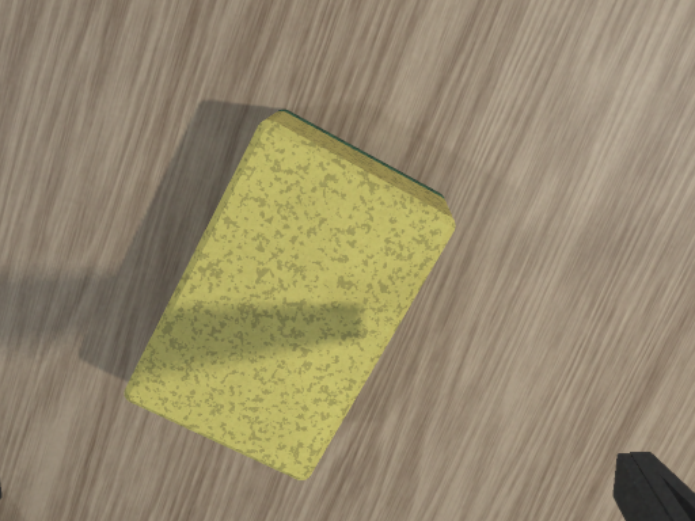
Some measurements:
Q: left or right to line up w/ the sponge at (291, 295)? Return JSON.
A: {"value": "left"}
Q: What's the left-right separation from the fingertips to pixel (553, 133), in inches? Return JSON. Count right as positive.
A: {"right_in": 2.6}
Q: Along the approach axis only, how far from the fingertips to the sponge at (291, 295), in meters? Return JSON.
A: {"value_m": 0.081}
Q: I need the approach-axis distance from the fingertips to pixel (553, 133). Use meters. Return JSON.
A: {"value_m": 0.118}
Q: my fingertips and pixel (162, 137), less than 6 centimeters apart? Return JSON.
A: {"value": false}
